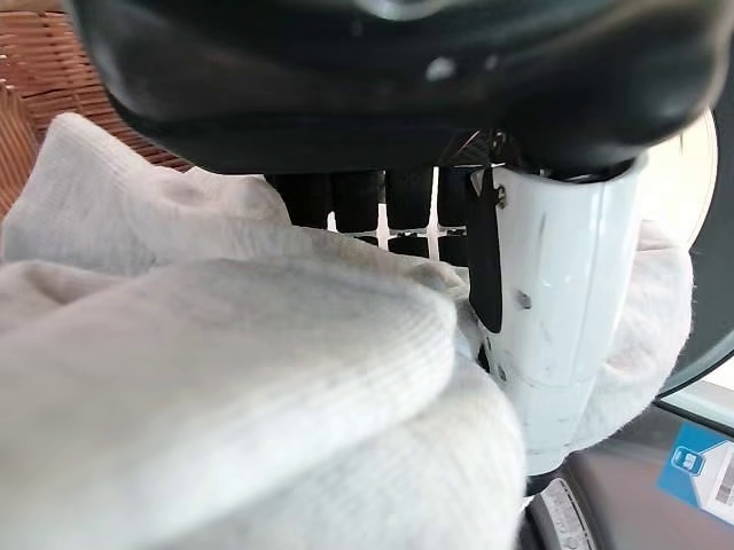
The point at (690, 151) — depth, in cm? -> 23.2 cm.
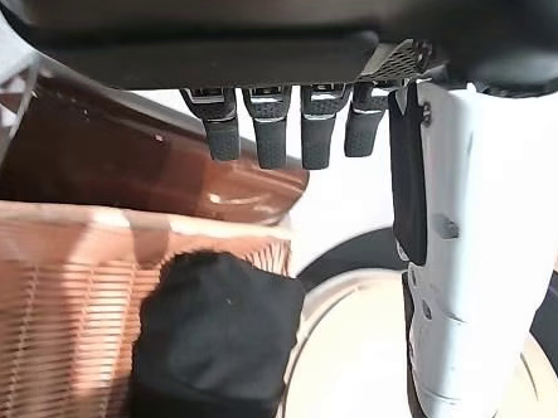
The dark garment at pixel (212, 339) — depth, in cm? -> 27.7 cm.
